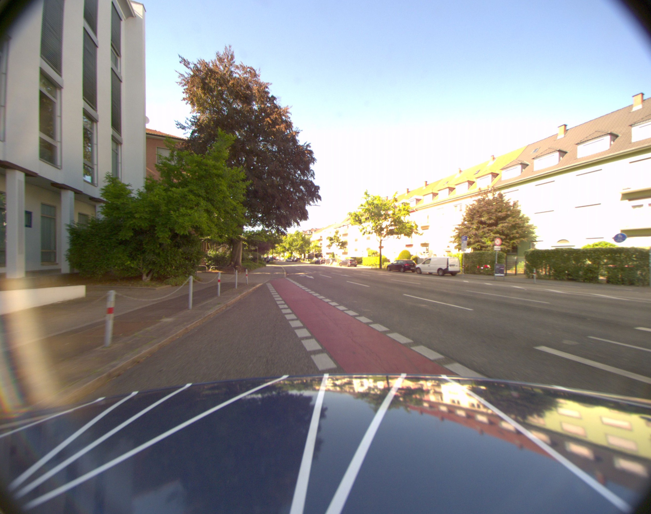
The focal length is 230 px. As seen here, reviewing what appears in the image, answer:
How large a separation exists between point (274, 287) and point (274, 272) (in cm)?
989

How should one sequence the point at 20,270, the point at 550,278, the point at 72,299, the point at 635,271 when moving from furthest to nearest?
the point at 550,278 > the point at 635,271 > the point at 20,270 > the point at 72,299

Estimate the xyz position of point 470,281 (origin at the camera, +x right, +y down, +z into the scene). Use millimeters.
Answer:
(10476, 1578, 16618)

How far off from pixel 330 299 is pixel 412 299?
319 cm

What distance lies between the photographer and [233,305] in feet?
26.5

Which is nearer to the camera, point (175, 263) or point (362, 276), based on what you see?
point (175, 263)

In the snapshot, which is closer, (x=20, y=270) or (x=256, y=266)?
(x=20, y=270)

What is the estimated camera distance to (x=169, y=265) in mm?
10517

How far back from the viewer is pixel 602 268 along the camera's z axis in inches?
589

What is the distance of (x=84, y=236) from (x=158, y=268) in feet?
8.75

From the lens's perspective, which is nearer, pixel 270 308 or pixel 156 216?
pixel 270 308

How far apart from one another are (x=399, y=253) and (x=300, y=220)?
26172 mm

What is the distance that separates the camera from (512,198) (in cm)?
2383

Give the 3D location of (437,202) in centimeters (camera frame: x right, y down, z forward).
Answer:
(1742, -898, 3612)

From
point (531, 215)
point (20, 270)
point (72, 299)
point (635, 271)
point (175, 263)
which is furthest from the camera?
point (531, 215)

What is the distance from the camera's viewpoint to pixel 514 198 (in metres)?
26.4

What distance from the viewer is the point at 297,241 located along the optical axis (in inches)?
2888

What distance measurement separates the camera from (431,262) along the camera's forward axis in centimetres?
2211

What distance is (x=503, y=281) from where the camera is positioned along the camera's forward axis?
681 inches

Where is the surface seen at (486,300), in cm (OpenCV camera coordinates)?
(605, 153, 863)

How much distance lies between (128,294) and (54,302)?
2571mm

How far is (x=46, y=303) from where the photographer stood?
6.05 m

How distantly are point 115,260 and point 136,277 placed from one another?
1.36 metres
